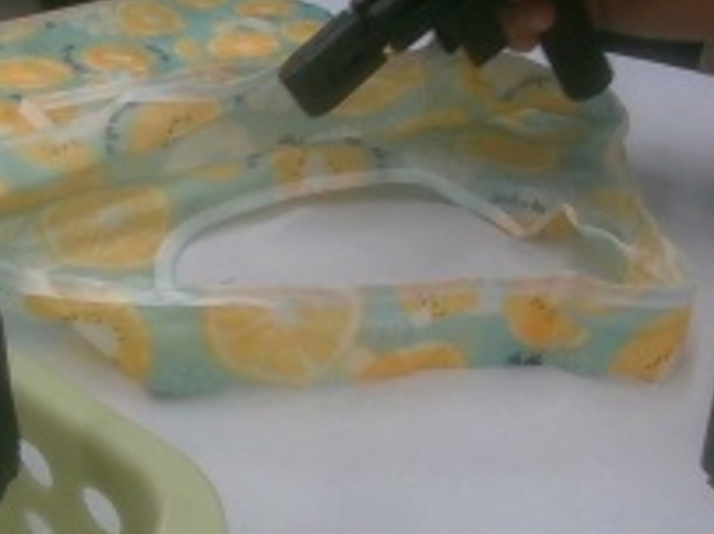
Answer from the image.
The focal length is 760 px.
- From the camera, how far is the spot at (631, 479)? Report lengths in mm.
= 221
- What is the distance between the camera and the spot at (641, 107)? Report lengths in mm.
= 478
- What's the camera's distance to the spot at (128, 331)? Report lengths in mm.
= 221
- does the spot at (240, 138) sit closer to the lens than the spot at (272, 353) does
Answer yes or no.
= No.
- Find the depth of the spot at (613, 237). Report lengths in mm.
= 310
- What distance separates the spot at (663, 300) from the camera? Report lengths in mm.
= 251
